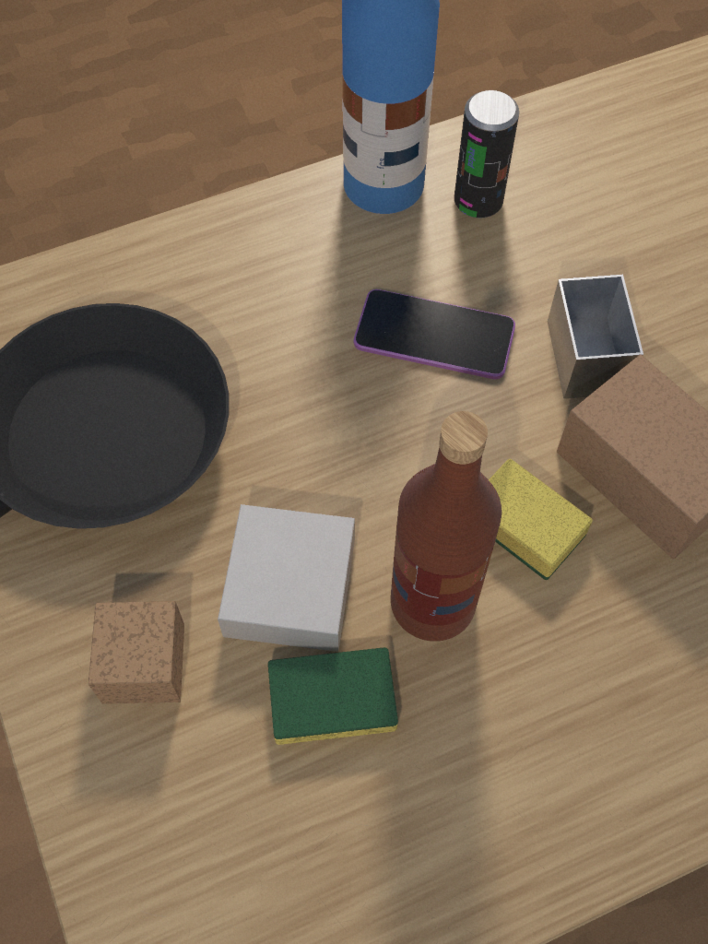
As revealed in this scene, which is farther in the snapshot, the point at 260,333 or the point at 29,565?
the point at 260,333

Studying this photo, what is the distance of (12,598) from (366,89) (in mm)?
567

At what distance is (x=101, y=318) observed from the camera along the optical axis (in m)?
1.08

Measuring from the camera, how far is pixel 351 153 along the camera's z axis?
1126 millimetres

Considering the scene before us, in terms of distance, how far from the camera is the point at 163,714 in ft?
3.06

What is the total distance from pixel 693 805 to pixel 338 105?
1.95m

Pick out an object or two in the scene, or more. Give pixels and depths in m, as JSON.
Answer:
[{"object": "sponge", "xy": [332, 696], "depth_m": 0.914}, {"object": "bin", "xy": [592, 331], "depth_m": 1.109}]

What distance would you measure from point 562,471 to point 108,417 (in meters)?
0.43

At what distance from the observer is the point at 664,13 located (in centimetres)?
262.2

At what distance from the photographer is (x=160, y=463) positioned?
1037 millimetres

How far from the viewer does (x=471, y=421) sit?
28.18 inches

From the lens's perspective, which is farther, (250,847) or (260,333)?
(260,333)

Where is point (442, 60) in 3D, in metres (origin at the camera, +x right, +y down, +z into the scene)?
(0.204, -0.946, 2.548)

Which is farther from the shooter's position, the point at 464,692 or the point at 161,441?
the point at 161,441

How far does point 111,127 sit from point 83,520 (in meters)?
1.68

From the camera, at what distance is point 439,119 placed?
2463 millimetres

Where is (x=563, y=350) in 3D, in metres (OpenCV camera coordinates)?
(0.200, -0.116, 1.060)

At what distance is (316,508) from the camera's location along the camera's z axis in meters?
1.02
